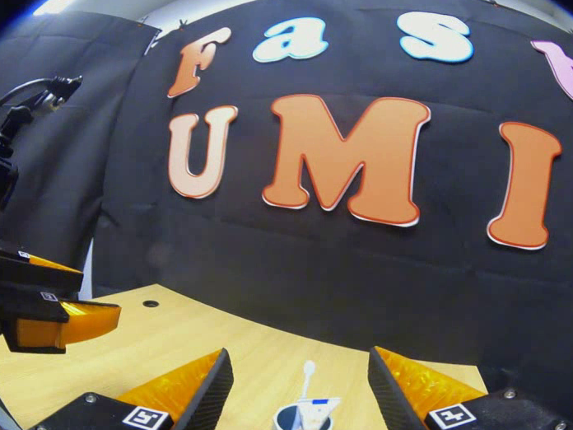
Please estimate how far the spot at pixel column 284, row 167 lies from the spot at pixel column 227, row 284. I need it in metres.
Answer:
0.398
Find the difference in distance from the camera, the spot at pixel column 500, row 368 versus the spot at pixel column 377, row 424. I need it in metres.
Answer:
0.087
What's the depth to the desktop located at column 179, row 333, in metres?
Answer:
0.624
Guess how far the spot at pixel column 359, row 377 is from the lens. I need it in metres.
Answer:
0.461
